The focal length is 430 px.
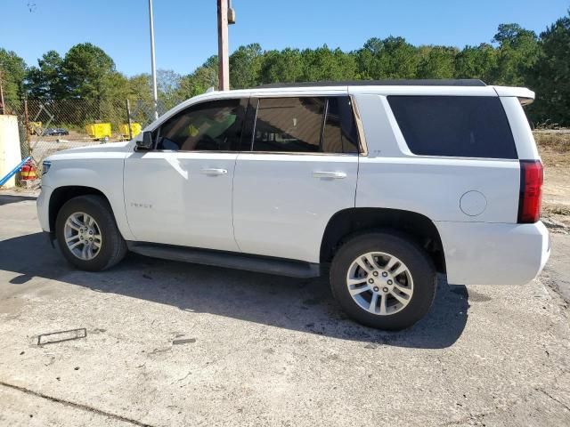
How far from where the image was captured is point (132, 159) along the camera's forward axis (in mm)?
4223

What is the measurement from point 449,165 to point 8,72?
9188cm

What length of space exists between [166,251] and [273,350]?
5.44 feet

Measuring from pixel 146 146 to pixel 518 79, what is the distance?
60349mm

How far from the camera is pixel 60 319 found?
142 inches

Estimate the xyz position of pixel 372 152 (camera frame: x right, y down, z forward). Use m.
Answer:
(0.69, -0.48, 3.36)

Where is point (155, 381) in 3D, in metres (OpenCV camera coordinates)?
(-0.85, 1.10, 2.80)

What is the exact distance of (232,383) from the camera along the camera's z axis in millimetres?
2779

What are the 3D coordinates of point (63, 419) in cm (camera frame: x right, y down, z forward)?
(-126, 117, 243)

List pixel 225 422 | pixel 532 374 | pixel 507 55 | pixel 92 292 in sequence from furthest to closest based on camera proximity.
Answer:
pixel 507 55, pixel 92 292, pixel 532 374, pixel 225 422

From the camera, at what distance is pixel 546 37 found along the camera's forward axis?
153 feet

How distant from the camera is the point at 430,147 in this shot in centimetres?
323

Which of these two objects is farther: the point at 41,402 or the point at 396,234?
the point at 396,234

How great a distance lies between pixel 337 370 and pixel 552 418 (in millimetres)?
1275

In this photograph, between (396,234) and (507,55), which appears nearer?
(396,234)

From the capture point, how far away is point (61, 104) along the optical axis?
19125 millimetres

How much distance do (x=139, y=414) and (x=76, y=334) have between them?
4.03 ft

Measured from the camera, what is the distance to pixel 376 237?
3.39 meters

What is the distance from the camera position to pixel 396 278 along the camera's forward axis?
135 inches

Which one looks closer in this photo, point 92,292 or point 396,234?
point 396,234

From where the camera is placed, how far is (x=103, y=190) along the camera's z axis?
436 centimetres

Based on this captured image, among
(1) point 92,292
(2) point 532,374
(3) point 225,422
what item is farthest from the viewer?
(1) point 92,292

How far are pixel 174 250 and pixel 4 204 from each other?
6.44 metres
